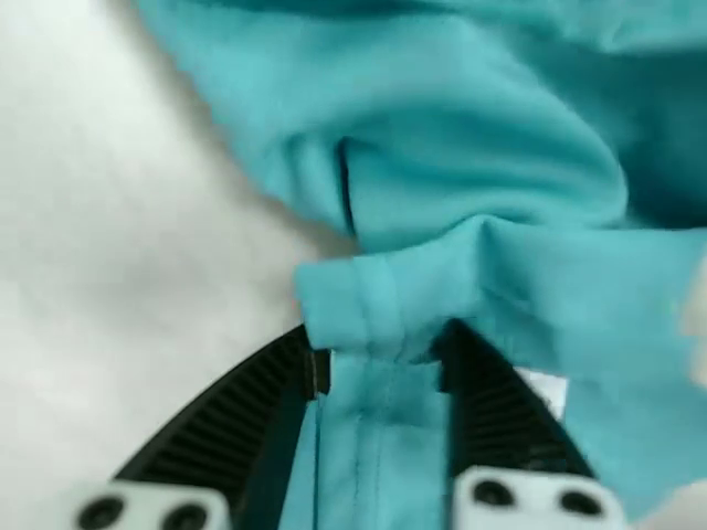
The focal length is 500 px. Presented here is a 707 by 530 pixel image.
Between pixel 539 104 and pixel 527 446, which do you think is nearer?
pixel 527 446

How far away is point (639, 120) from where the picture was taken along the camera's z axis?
12.2 cm

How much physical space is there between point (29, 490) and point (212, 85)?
166 millimetres

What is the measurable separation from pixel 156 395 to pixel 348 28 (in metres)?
0.126

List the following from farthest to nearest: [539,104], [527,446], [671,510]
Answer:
1. [671,510]
2. [539,104]
3. [527,446]

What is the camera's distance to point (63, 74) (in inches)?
4.78

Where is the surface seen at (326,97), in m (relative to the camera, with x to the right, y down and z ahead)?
(-0.006, -0.037, 0.110)

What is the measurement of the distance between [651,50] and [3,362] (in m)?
0.199

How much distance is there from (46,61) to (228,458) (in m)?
0.103

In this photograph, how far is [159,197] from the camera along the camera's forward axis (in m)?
0.135

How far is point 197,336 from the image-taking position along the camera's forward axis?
6.05 inches

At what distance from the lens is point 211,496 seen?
0.074m

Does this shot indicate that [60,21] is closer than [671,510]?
Yes

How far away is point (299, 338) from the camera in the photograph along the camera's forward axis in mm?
122

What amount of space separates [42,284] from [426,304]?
111 millimetres

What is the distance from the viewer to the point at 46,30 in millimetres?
117

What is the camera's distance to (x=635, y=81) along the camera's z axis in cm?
11.7

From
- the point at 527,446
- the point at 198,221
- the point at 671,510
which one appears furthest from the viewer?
the point at 671,510

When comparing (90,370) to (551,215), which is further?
(90,370)

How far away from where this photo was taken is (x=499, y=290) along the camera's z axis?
0.435ft

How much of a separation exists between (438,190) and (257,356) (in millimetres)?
59

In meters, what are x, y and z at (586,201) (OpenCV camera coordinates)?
(0.058, -0.016, 0.125)

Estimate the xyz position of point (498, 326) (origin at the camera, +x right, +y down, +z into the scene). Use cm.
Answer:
(4.0, 1.7, 13.8)
